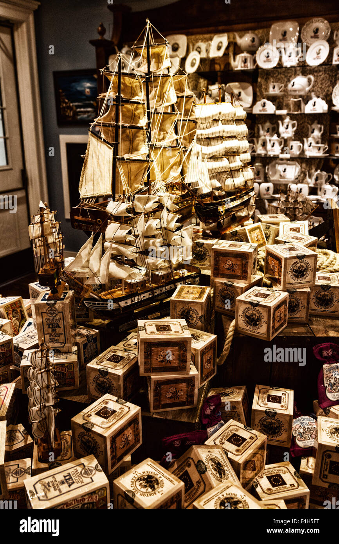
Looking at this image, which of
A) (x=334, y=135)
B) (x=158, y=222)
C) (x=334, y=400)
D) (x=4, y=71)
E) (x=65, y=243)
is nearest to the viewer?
(x=334, y=400)

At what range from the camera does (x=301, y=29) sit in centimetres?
427

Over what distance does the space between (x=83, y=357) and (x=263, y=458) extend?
1.03m

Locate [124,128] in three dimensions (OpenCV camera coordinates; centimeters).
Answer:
(-30, -95, 290)

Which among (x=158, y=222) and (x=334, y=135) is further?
(x=334, y=135)

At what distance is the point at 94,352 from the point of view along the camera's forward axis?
2.42 m

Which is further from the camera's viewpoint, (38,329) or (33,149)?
(33,149)

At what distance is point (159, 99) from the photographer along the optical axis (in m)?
3.36

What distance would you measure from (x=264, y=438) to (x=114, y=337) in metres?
0.98

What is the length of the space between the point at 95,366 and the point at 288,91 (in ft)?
12.2

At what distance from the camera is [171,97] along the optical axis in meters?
3.25

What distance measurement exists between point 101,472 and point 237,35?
4427mm

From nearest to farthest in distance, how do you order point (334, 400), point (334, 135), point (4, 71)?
point (334, 400) → point (334, 135) → point (4, 71)

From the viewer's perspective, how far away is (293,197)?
3.83 metres

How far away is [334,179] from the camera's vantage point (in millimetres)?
4570

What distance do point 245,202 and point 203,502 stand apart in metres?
2.67

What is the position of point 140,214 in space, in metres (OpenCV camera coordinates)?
(-0.18, -0.35, 2.69)

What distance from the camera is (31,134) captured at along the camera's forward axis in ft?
19.2

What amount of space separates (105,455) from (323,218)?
368 cm

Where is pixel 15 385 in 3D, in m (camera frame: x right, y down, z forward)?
(-0.78, 0.57, 2.21)

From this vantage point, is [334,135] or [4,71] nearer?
[334,135]

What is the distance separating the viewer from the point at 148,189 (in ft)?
9.64

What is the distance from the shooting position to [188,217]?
3217 millimetres
